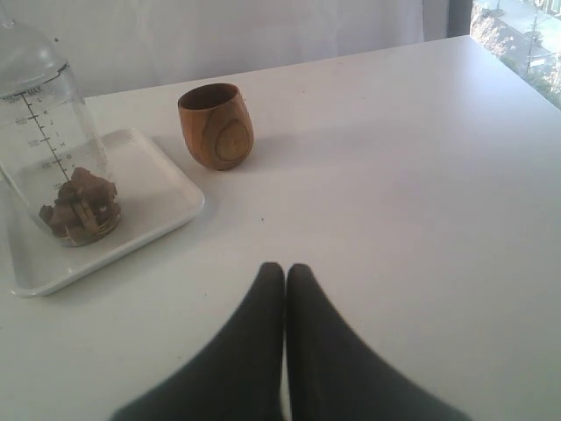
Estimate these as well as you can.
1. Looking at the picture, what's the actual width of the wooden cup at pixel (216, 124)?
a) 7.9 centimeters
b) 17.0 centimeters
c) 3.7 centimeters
a
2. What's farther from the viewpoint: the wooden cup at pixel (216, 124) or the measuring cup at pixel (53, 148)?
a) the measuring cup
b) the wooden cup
b
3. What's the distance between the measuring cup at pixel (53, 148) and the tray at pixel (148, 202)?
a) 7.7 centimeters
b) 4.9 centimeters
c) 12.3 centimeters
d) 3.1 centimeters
c
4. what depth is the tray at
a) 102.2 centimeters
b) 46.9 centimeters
b
